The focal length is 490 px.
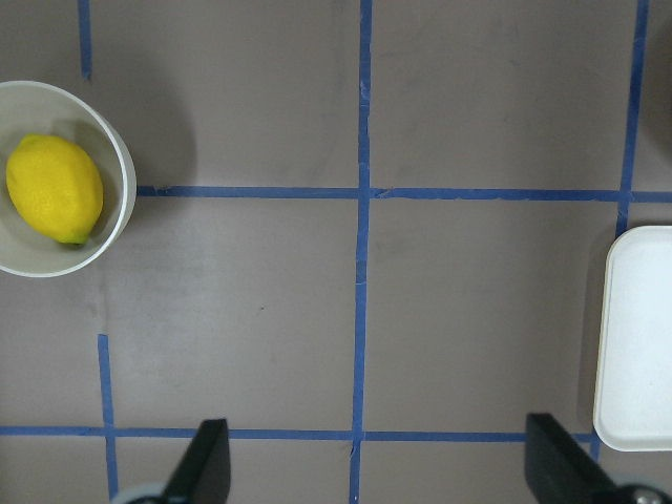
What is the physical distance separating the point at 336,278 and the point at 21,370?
323 millimetres

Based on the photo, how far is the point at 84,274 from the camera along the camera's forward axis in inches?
18.14

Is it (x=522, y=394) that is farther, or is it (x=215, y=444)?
(x=522, y=394)

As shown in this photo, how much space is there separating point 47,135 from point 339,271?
274mm

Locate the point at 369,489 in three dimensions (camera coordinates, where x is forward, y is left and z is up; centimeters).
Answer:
(49.8, -3.1, -24.3)

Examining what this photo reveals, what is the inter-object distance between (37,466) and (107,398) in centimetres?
11.0

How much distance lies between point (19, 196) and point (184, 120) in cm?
14.6

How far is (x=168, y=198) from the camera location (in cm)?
44.7

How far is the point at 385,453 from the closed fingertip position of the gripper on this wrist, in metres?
0.36

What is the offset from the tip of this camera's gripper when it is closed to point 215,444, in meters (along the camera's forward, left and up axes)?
(-0.029, 0.045, 0.006)

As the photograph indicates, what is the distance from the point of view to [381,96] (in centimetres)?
42.9

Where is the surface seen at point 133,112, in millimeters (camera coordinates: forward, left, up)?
(434, 182, 124)

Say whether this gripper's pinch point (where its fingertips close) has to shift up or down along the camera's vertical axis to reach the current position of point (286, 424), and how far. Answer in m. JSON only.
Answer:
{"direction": "down", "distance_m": 0.114}

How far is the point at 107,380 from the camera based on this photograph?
0.48m

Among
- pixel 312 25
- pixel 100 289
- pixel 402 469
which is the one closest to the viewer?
pixel 312 25

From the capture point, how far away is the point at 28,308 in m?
0.47

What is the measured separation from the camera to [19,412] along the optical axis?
1.591 ft

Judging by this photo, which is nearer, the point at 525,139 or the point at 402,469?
the point at 525,139

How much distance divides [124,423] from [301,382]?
183mm

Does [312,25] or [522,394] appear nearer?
[312,25]

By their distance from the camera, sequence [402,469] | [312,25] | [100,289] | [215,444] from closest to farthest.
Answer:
[215,444] → [312,25] → [100,289] → [402,469]

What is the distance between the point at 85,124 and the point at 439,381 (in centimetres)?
40.3

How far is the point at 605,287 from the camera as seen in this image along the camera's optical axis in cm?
45.7

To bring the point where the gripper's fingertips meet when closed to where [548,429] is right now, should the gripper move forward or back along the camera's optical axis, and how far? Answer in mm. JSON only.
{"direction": "back", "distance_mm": 28}

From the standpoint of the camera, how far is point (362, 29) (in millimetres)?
420

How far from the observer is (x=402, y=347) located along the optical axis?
470mm

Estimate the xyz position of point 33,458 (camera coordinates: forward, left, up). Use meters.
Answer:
(0.494, 0.311, -0.210)
